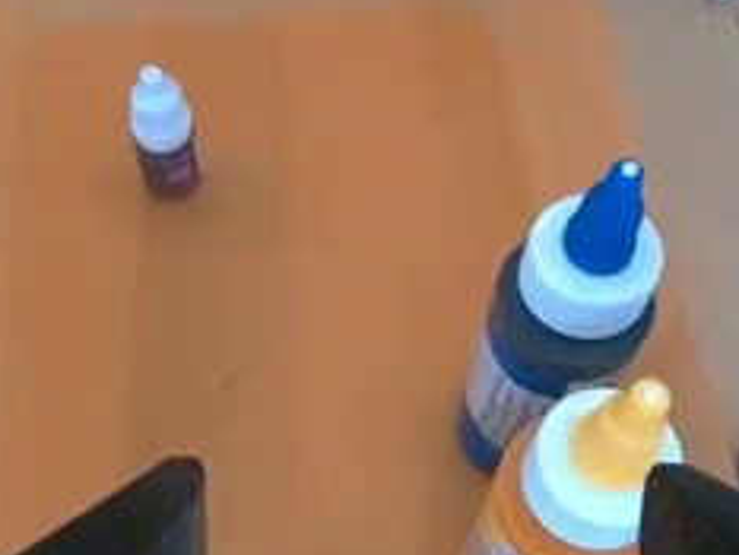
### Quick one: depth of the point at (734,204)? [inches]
Approx. 13.2 in.

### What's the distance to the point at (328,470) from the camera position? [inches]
Approx. 11.1 in.

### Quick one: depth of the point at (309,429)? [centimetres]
Approx. 28.9 cm.

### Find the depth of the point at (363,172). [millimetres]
Approx. 336 mm.

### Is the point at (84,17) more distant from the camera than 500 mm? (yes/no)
No.

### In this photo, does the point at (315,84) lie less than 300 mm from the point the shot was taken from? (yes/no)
No.

